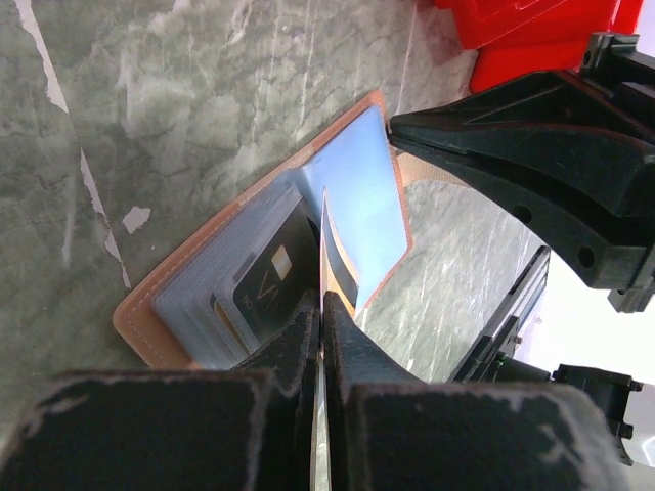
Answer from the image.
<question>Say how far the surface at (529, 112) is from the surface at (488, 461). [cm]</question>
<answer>Roughly 18.6 centimetres.</answer>
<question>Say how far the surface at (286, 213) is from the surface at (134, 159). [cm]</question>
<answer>Roughly 5.5 centimetres.</answer>
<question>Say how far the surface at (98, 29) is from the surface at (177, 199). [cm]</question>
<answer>Roughly 5.1 centimetres.</answer>
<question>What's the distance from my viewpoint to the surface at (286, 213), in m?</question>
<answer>Roughly 0.151 metres.</answer>
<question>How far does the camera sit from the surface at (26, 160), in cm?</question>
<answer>Roughly 9.6 centimetres.</answer>
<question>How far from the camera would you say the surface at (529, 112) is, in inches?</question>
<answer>Roughly 7.0 inches.</answer>
